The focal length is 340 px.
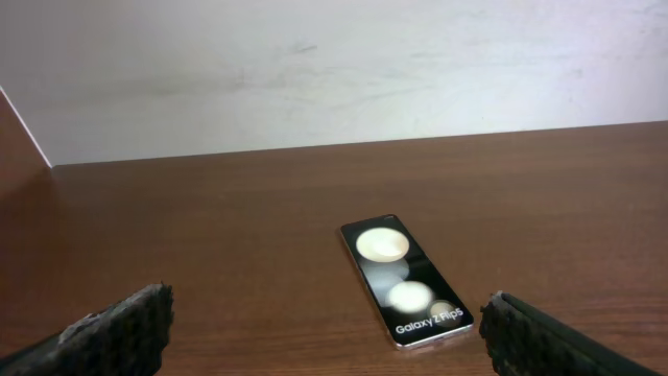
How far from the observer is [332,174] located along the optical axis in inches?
20.66

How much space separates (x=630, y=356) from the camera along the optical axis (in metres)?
0.25

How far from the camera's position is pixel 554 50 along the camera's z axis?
1.777ft

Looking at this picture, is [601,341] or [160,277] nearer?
[601,341]

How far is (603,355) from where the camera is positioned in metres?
0.06

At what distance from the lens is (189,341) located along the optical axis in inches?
11.32

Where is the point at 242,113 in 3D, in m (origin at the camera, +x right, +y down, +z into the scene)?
(-0.162, -0.133, 0.598)

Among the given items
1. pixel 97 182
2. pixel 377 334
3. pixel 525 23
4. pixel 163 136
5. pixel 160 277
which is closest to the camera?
pixel 377 334

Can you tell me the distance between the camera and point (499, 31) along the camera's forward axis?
1.736 feet

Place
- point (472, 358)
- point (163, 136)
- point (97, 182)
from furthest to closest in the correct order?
point (163, 136)
point (97, 182)
point (472, 358)

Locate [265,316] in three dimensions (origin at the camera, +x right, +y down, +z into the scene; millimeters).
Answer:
(-62, 115, 303)

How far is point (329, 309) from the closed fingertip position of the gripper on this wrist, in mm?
223

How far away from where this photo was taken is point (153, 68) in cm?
56.1

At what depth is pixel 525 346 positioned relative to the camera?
0.08 m

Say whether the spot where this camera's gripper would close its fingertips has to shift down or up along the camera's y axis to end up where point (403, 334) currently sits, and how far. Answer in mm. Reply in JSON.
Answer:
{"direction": "down", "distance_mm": 82}

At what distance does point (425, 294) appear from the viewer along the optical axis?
0.30 meters

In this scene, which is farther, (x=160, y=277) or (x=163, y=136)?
(x=163, y=136)

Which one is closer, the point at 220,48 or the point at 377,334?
the point at 377,334

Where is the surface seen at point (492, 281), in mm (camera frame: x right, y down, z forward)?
(148, 87, 316)

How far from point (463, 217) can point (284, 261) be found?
0.709 feet

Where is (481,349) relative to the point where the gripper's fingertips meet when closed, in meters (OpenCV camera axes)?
(0.115, 0.090, 0.165)

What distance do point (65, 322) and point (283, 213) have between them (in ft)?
0.80

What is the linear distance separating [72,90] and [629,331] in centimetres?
80.6

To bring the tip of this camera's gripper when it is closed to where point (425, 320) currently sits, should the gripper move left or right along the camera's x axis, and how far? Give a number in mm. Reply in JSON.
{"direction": "right", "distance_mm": 76}

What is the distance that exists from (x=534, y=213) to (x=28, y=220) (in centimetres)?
68.3

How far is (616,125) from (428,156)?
358 millimetres

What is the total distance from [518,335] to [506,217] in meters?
0.35
